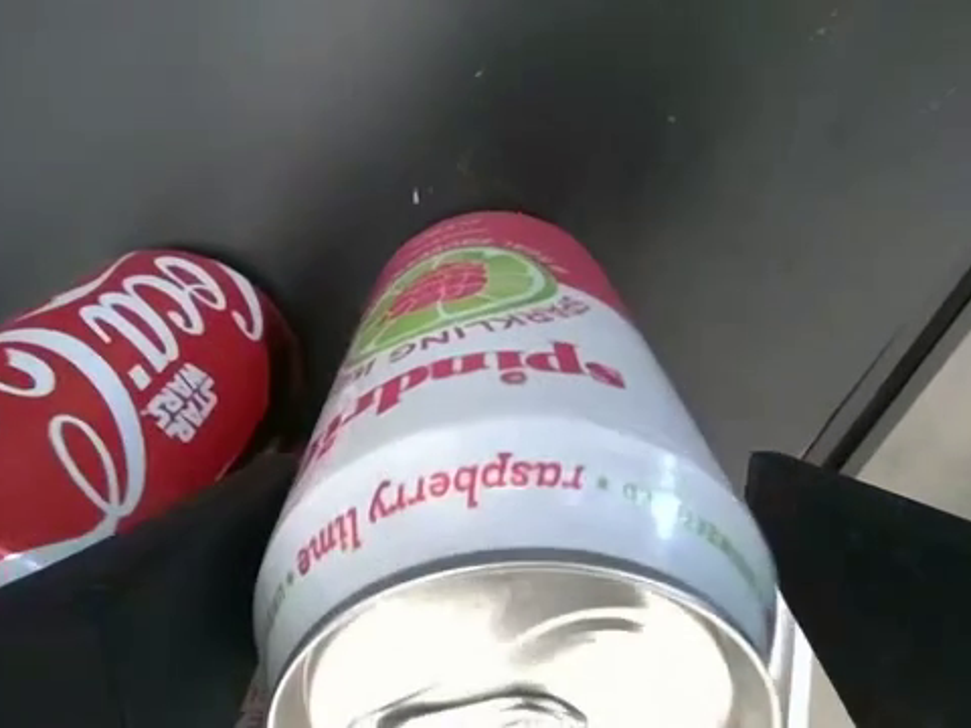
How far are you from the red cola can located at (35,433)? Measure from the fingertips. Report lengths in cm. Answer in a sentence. The red cola can located at (35,433) sits 7.5 cm from the gripper's fingertips.
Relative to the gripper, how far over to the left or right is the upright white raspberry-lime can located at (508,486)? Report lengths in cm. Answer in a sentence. The sideways correction needed to align the end effector with the upright white raspberry-lime can located at (508,486) is 0.5 cm left.
